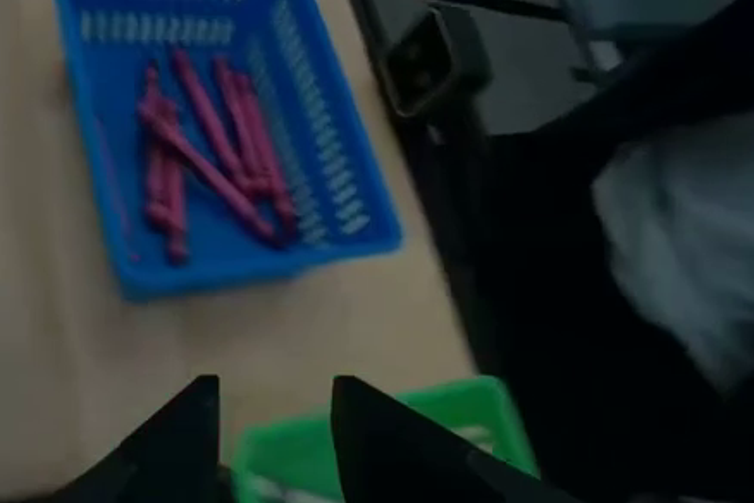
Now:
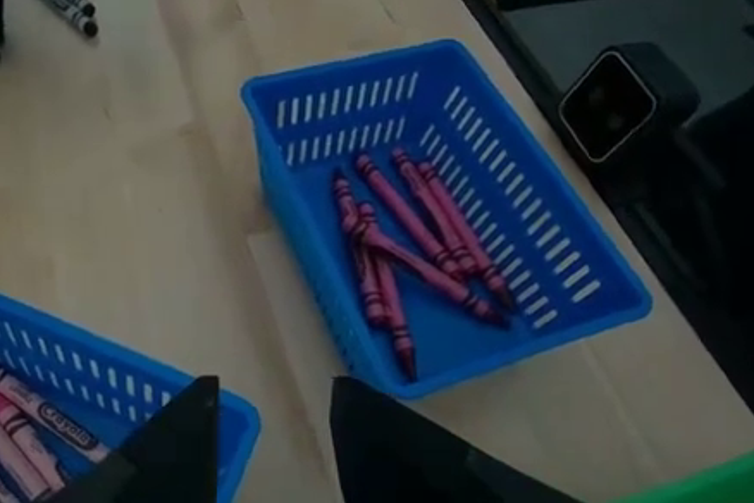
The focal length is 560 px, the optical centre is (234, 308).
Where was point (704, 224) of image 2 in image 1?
[475, 193]
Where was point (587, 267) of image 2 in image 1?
[361, 202]
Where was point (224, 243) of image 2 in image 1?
[7, 109]
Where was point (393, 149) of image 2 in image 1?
[216, 53]
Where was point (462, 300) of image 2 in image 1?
[248, 218]
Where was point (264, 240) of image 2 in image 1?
[54, 115]
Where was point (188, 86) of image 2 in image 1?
out of view
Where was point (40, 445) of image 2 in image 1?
out of view
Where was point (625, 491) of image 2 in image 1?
hidden
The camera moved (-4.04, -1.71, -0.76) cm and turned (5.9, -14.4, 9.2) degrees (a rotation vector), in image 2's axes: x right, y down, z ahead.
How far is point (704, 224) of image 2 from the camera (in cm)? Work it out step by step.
Same point in image 1: (475, 193)
Lens distortion: too large to triangulate
Depth by eye ≈ 26.8 cm
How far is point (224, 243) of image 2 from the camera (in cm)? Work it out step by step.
Same point in image 1: (7, 109)
Lens distortion: small
Corrected for the turn = (7, 109) rotated by (-5.9, 14.4, -9.2) degrees = (141, 207)
Disparity in x = 141 - 224 = -83 px
Pixels from centre = 141 - 234 = -93 px
Depth = (focal length × move right - pixels from centre × move ahead) / disparity = (560 × (-4.04) - (-93) × (-0.76)) / (-83) = (-2262.4 - 70.68) / (-83) = -2333.08 / (-83) = 28.1 cm
